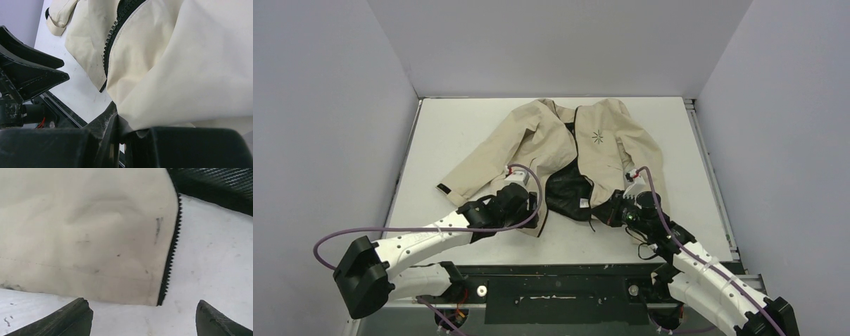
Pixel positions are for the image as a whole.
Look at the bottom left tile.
Find: distance between gripper tips and the dark zipper teeth located at (171, 258). -> 9.3 cm
